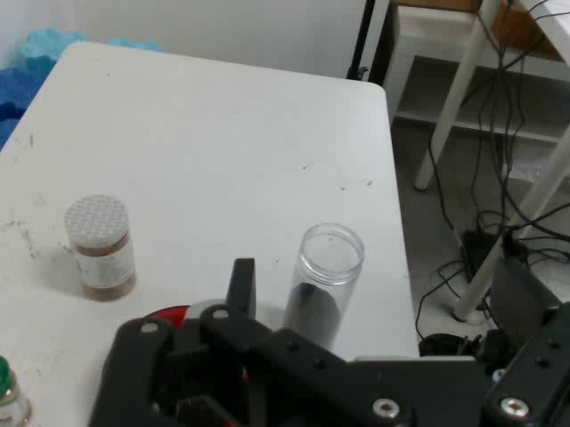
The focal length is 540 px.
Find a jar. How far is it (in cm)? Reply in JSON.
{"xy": [98, 218], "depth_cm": 58.2}
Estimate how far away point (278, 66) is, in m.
1.429
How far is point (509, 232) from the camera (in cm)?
91.4
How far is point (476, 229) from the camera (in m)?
1.544
